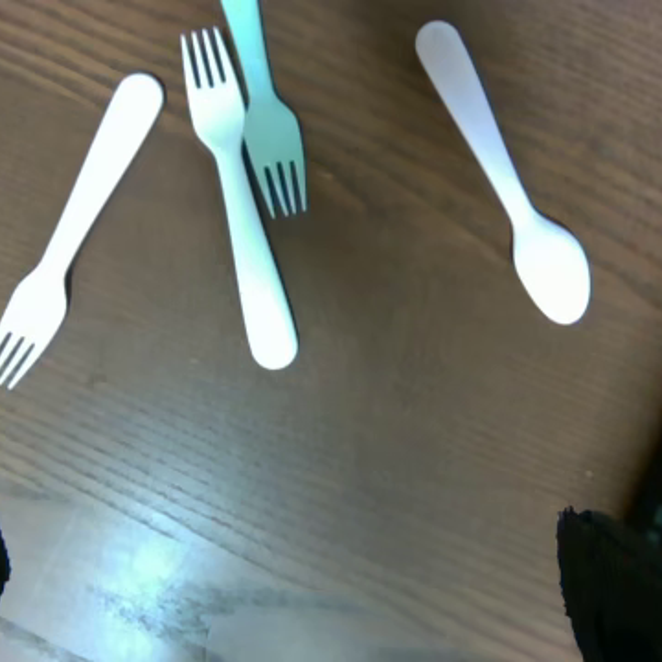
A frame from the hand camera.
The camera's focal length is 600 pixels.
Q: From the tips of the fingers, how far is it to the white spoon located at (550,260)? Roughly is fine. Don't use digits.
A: two hundred forty-three millimetres
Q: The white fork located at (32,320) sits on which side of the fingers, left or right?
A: left
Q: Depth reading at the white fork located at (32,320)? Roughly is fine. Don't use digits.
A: two hundred eighty-four millimetres
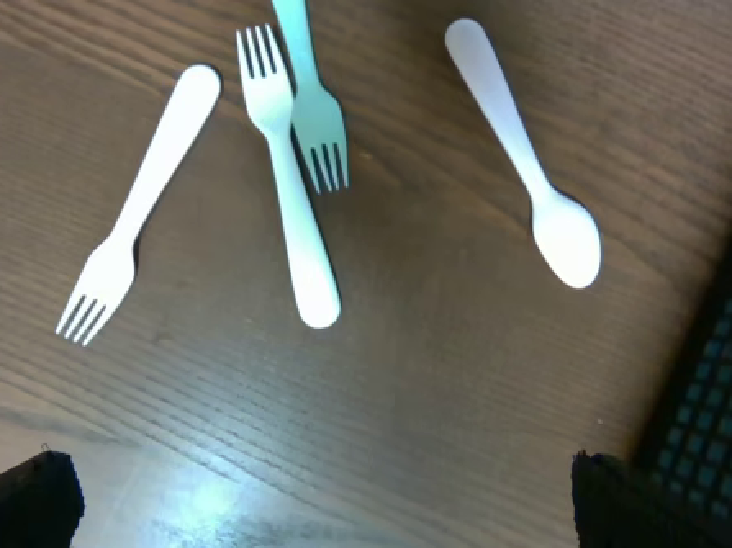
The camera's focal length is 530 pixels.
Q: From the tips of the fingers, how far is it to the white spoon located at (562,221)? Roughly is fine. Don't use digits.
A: two hundred forty-three millimetres
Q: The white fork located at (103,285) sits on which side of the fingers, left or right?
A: left
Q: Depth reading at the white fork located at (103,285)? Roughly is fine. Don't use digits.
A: two hundred eighty-four millimetres
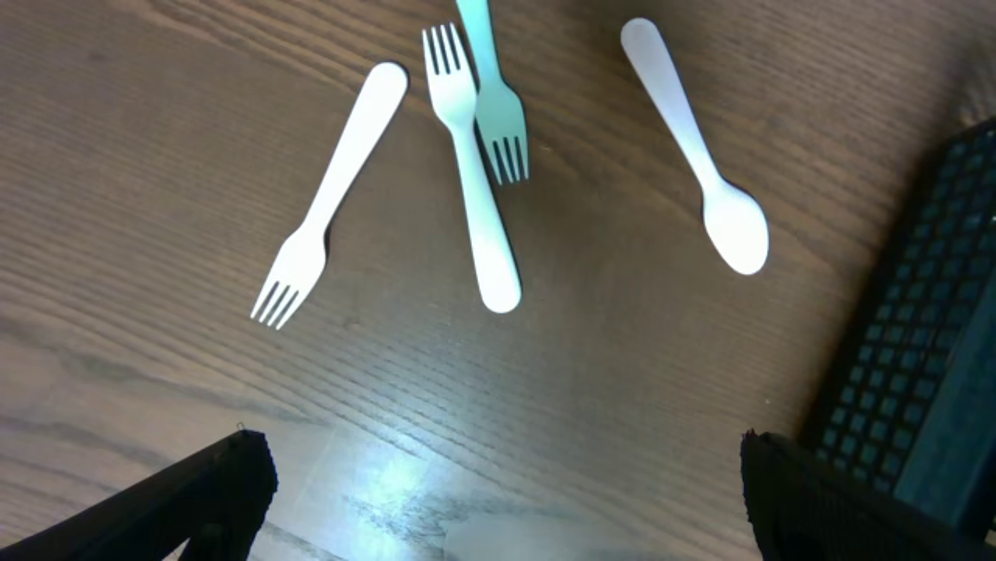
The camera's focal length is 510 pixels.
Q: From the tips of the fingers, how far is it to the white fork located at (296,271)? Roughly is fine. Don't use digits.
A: two hundred twenty-four millimetres
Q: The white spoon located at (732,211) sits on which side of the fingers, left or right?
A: right
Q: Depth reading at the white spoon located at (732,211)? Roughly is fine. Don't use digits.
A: two hundred eighty-six millimetres
